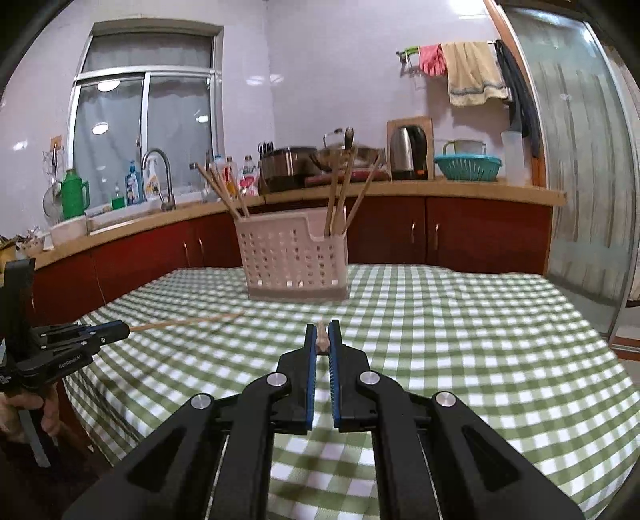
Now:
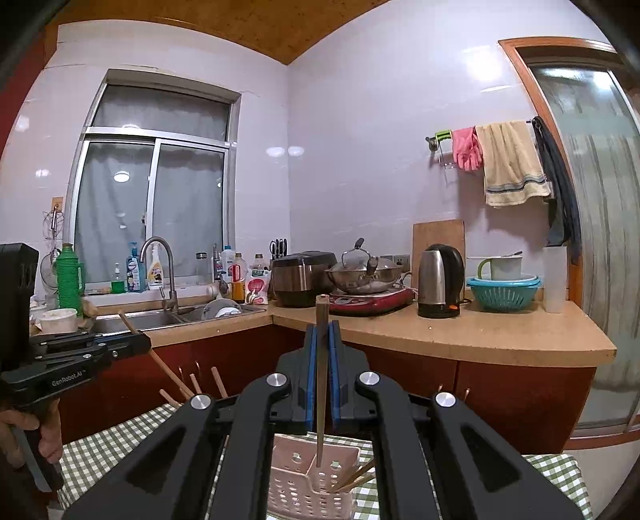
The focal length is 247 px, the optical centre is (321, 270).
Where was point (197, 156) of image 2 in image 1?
[184, 84]
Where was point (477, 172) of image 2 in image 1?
[442, 79]
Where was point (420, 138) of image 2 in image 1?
[392, 53]
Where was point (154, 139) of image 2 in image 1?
[143, 73]
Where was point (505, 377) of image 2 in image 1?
[467, 211]
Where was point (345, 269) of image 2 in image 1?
[326, 149]
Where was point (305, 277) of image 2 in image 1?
[291, 163]
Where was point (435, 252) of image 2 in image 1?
[402, 129]
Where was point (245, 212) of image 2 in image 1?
[232, 125]
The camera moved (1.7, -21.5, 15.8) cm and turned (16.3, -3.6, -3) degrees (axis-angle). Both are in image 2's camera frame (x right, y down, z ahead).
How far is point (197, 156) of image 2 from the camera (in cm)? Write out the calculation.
Same point in image 1: (184, 84)
Lens distortion: too large to triangulate
Estimated depth: about 147.9 cm
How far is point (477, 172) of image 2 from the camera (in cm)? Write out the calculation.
Same point in image 1: (442, 79)
Lens distortion: too large to triangulate
Estimated depth: about 86.6 cm
